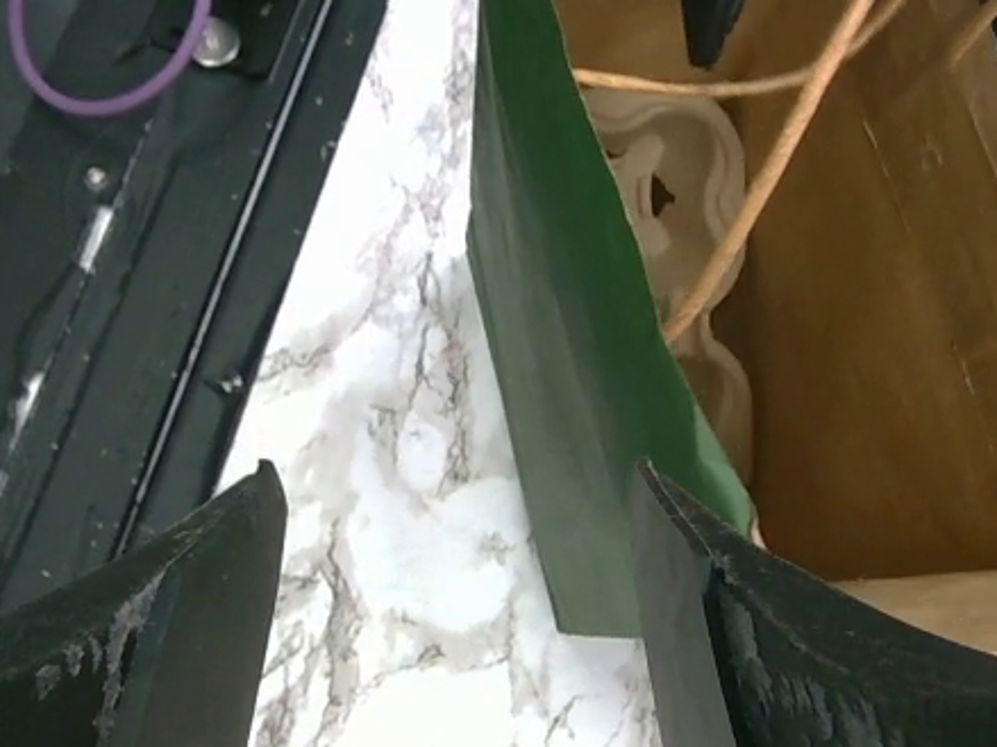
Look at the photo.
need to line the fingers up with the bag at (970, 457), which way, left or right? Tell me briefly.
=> Right, no doubt.
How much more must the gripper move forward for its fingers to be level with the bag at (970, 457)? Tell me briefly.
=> That'd be 2.9 inches.
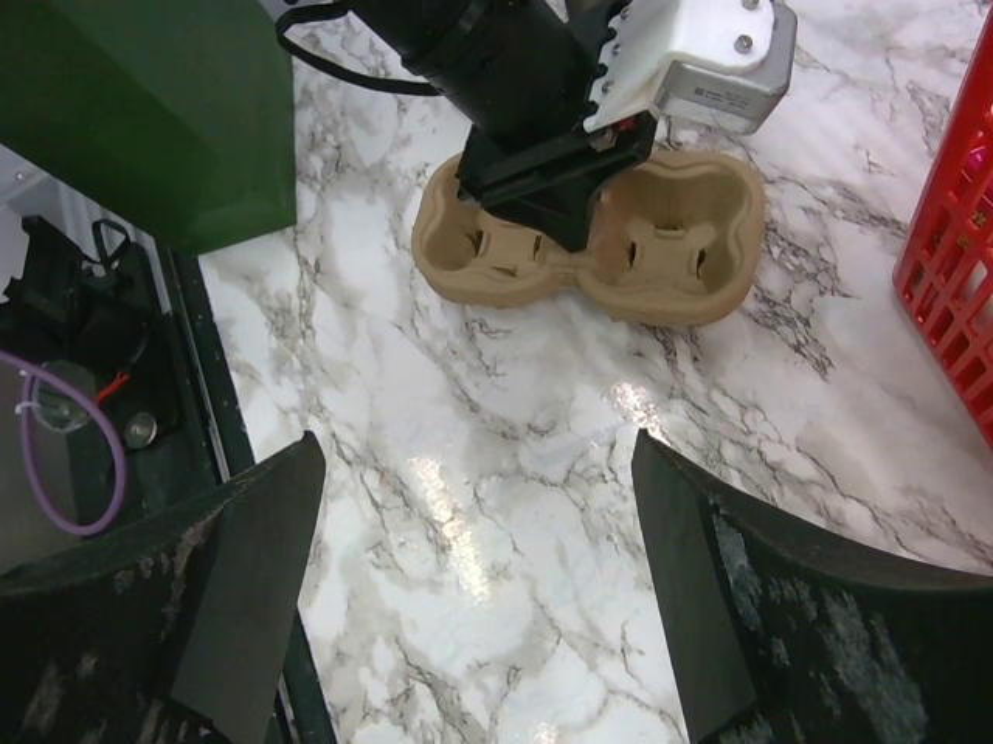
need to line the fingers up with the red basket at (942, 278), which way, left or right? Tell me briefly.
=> Right, no doubt.
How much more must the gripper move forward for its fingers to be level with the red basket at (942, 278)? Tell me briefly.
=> That'd be 5.9 inches.
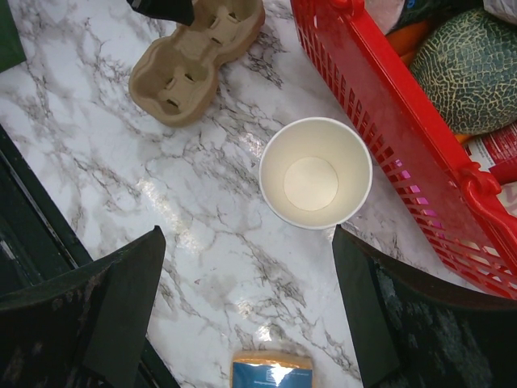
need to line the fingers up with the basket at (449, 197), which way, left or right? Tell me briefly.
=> Right, no doubt.
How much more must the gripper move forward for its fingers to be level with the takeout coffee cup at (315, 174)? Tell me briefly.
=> That'd be 6.4 inches.
